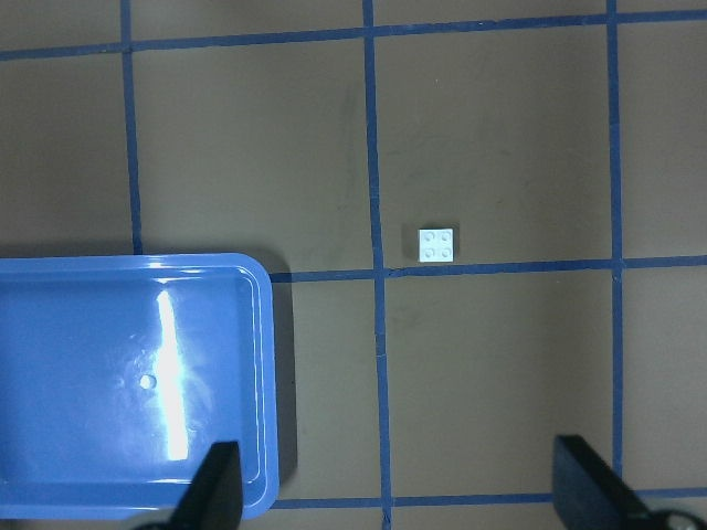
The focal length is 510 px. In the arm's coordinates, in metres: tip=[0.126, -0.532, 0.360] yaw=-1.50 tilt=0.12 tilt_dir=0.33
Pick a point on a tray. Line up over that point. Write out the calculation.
Tray: at (138, 358)
Spot straight below the gripper: (380, 322)
Offset right in the picture ≈ -0.251 m
Offset up in the picture ≈ -0.031 m
Picture right, in the arm's axes = (cos(yaw), sin(yaw)) = (cos(-1.50), sin(-1.50)) = (0.071, -0.997)
Picture up, in the arm's axes = (-sin(yaw), cos(yaw)) = (0.997, 0.071)
Move = offset right × picture right + offset up × picture up = -0.251 × (0.071, -0.997) + (-0.031) × (0.997, 0.071) = (-0.049, 0.248) m
New position = tip + move = (0.126, -0.532) + (-0.049, 0.248) = (0.077, -0.284) m
Length of the move = √((-0.049)² + 0.248²) = 0.253 m
Lined up to begin with (within 0.02 m)? 0.253 ≥ 0.02, so no
